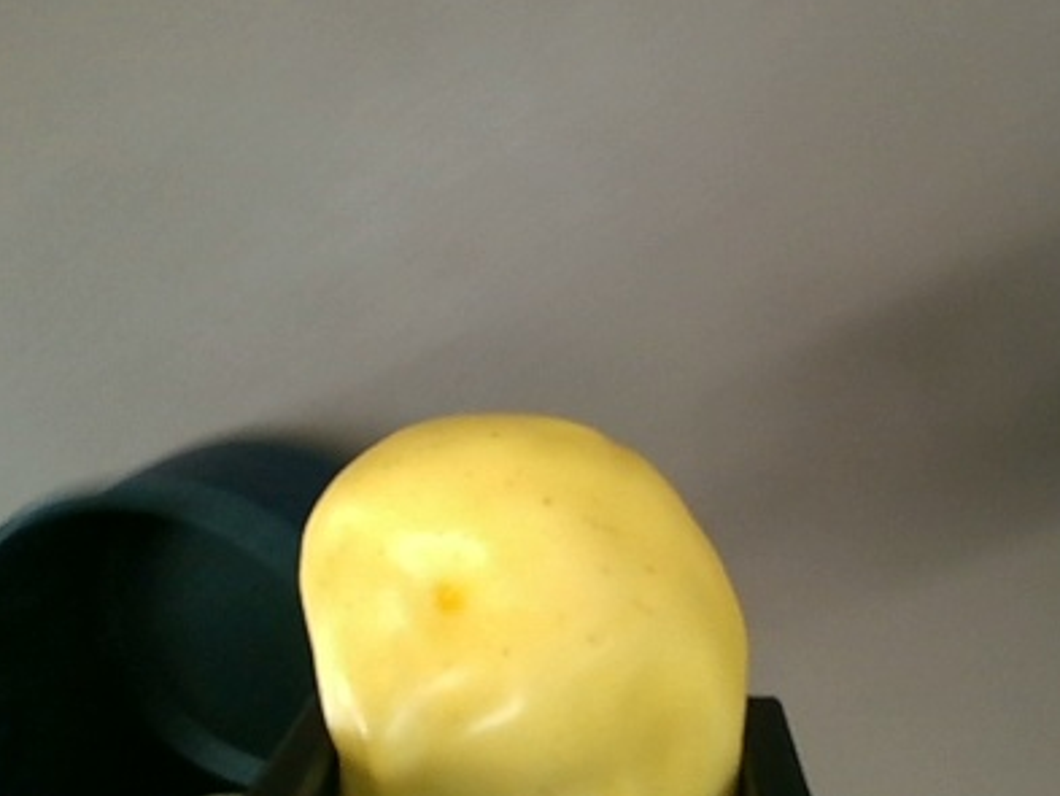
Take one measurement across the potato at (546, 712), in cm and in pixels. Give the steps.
Physical size ≈ 5.4 cm
Edges: (325, 712), (743, 712)
Apparent size = 743 - 325 = 418 px
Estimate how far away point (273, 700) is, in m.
0.417
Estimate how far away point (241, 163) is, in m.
0.388
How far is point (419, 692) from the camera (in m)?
0.123
